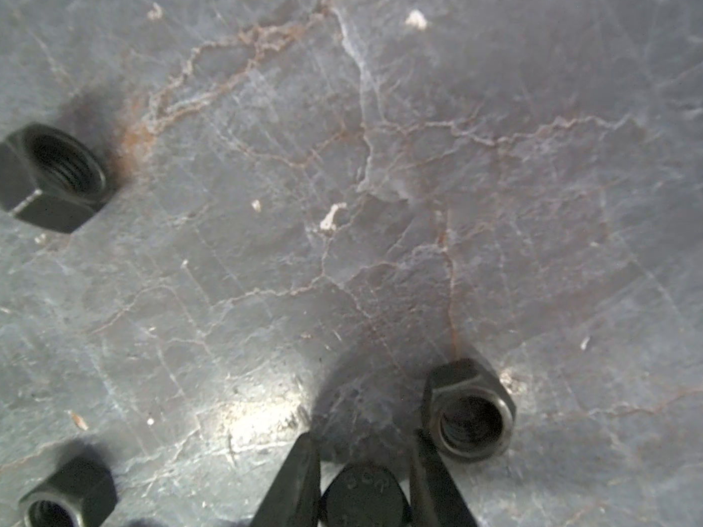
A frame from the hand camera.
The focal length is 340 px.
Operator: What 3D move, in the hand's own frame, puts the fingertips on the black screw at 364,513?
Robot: right: 0 cm / down: 1 cm / back: 1 cm
